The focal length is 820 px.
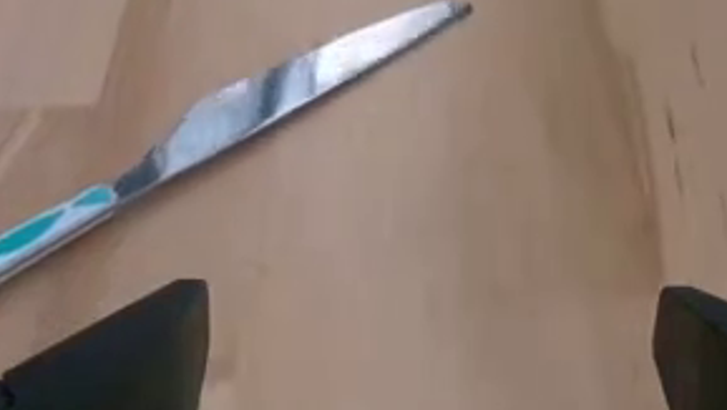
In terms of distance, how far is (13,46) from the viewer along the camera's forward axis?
0.778 feet

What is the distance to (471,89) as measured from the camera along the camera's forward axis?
216 mm

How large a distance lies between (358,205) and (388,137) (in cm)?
2.2

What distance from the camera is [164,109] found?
0.22 m

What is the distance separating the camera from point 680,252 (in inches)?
7.27

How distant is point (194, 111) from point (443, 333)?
0.09 meters

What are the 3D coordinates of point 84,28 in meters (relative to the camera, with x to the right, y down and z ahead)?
(-0.082, -0.052, 0.239)

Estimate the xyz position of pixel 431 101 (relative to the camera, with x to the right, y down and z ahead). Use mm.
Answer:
(18, -27, 214)

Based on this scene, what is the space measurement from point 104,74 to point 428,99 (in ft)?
0.30

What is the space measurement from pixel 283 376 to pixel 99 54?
4.49 inches

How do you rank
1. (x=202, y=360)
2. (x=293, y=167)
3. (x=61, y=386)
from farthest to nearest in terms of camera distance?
(x=293, y=167)
(x=202, y=360)
(x=61, y=386)

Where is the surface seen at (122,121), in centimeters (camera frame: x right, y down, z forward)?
(-6.5, -2.2, 21.8)

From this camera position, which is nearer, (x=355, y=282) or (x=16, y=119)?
(x=355, y=282)

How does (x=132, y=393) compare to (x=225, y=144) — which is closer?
(x=132, y=393)

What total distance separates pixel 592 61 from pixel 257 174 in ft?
0.31

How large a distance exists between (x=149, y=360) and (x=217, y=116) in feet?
0.45

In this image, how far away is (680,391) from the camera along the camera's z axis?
0.10 meters

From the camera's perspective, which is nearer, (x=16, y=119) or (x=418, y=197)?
(x=418, y=197)

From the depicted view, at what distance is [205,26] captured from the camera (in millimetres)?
236

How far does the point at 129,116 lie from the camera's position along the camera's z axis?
21.8cm

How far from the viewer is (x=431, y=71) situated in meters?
0.22

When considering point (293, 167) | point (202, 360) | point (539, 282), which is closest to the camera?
point (202, 360)

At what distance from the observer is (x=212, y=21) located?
0.24m
